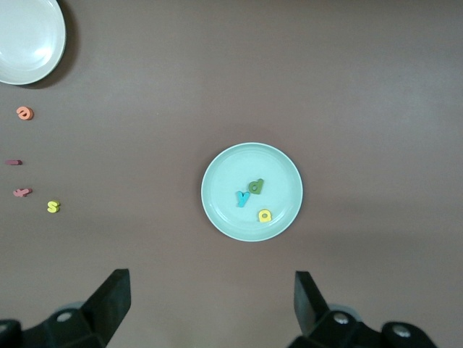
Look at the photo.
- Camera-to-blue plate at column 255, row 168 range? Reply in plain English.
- Close to 56 cm.
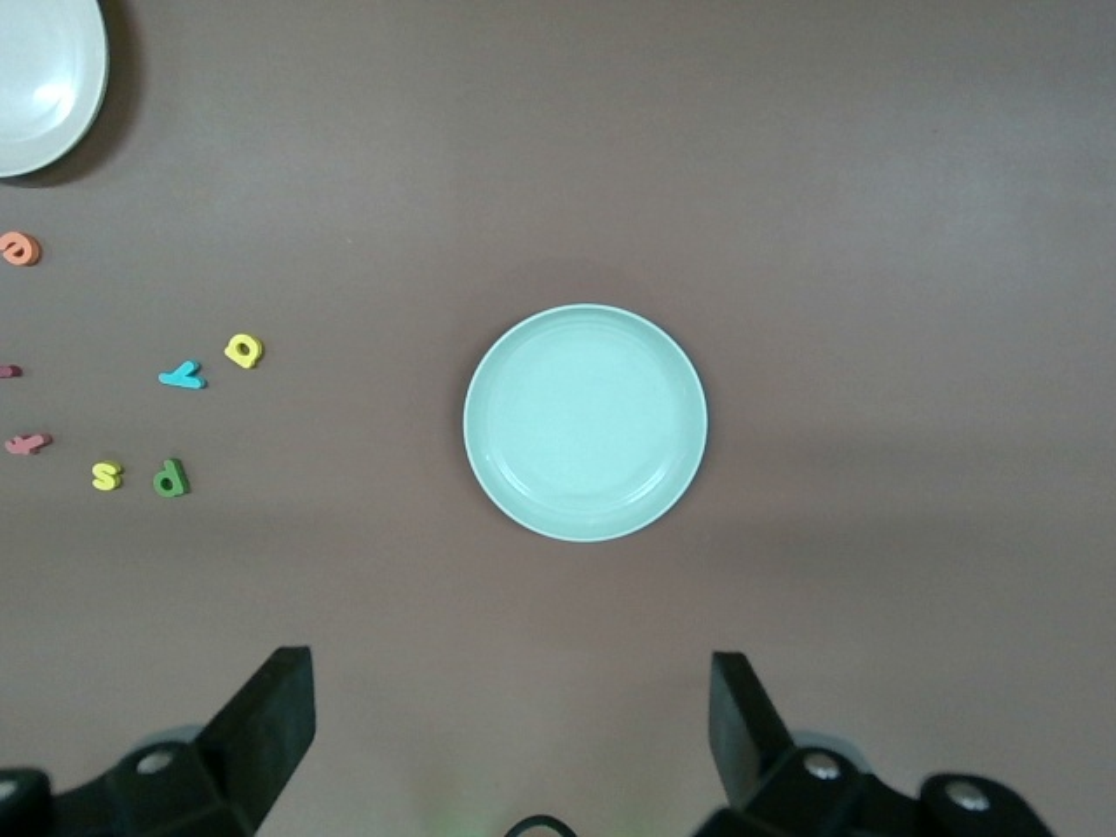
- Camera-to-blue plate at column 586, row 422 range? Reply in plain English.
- Close to 57 cm.
